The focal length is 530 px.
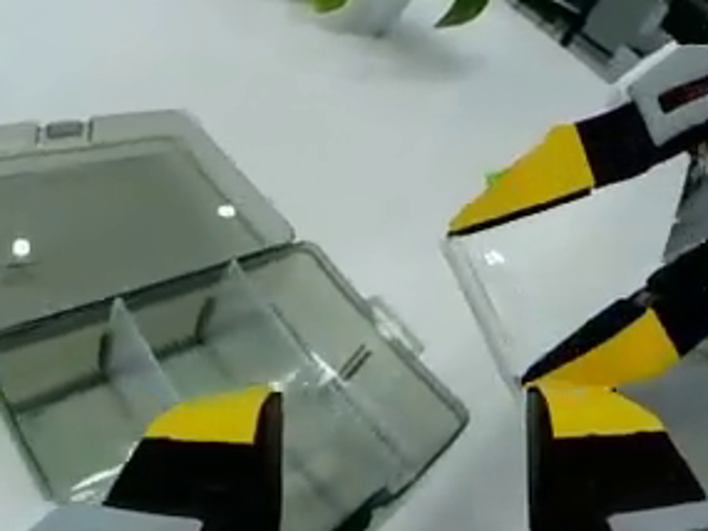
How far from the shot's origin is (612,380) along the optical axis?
14.2 centimetres

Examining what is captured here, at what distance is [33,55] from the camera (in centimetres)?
29.6

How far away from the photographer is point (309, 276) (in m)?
0.250

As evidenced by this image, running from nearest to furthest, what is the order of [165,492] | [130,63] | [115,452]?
[165,492]
[115,452]
[130,63]

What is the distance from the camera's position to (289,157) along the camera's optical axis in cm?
37.4

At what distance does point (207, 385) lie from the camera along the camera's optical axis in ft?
0.737

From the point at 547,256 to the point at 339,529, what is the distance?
1.190 ft

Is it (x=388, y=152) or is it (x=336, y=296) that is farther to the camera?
(x=388, y=152)

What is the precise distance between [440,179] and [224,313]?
27.8 cm

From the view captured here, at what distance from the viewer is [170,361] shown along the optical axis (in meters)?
0.223

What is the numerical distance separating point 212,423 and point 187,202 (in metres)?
0.182

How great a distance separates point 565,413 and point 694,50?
12.3cm

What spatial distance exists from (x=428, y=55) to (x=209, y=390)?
63.4 cm

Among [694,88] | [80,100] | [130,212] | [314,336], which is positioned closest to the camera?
[694,88]

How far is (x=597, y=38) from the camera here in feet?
14.823

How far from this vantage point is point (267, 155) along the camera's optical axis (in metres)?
0.362

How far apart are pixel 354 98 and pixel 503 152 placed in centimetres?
20.5

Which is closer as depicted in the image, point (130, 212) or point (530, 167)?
point (530, 167)

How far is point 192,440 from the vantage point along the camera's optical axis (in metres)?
0.092

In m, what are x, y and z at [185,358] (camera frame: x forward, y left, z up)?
(0.227, 0.076, -0.044)

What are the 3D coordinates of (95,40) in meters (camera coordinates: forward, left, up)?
(0.344, 0.206, 0.163)

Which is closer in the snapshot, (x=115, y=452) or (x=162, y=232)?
(x=115, y=452)

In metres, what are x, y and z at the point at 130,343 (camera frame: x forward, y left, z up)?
(0.173, 0.079, -0.030)
